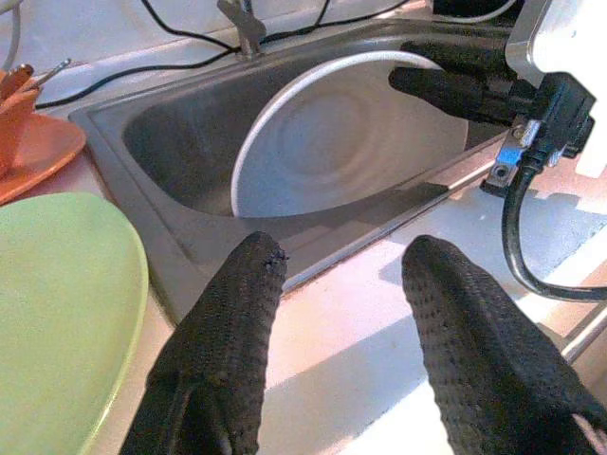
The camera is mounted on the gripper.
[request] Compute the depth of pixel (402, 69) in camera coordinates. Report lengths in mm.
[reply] 223 mm
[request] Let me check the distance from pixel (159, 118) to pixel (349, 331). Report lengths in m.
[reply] 0.403 m
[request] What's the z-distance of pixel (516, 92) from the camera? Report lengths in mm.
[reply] 167 mm
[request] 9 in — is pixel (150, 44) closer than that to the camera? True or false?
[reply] false
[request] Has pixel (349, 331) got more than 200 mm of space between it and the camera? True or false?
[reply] false
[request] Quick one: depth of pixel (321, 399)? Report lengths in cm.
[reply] 14.2 cm
